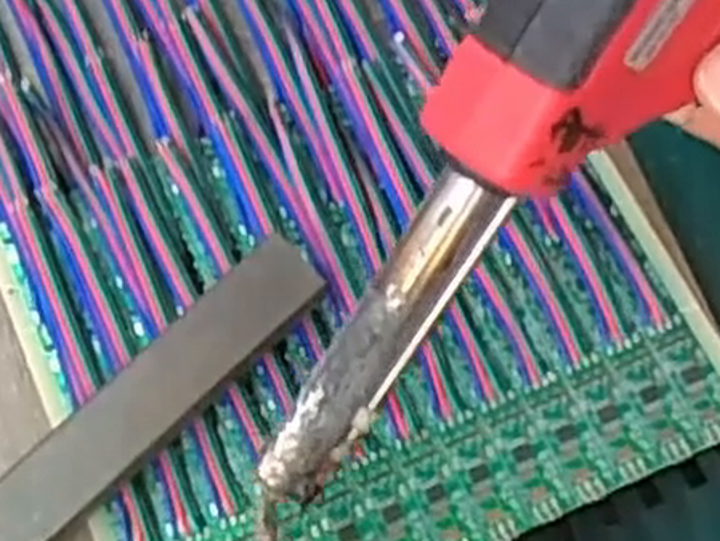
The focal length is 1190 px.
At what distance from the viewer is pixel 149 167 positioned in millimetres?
317

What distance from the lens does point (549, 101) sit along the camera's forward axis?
232mm

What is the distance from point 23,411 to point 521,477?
128 mm

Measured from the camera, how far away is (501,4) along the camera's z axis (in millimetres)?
239

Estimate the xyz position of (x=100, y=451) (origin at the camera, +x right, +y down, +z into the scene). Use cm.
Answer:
(-6.3, 4.3, 28.3)

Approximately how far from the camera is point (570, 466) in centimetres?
30.6

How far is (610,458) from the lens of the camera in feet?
1.007

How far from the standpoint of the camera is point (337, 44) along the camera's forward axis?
32.7 centimetres

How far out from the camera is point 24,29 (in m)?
0.335

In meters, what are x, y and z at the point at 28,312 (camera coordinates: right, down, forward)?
(-0.089, 0.011, 0.311)

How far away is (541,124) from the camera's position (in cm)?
23.4

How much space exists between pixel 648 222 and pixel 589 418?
5.6 centimetres

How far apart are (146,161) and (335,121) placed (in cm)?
5.4

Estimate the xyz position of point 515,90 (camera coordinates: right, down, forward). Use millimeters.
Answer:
(30, -35, 235)

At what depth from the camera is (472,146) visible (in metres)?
0.239
